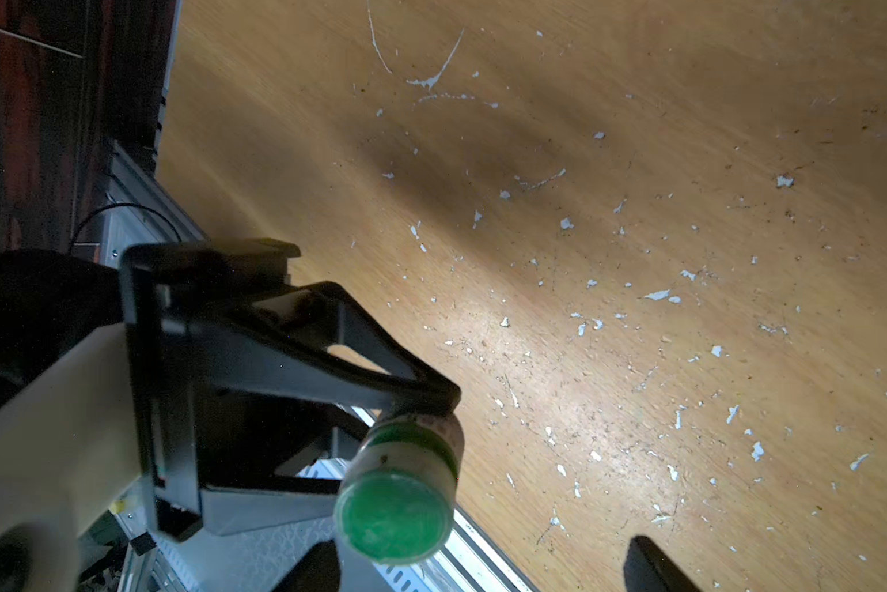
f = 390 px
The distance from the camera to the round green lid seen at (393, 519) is 103 millimeters.
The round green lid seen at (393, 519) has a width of 29 millimeters.
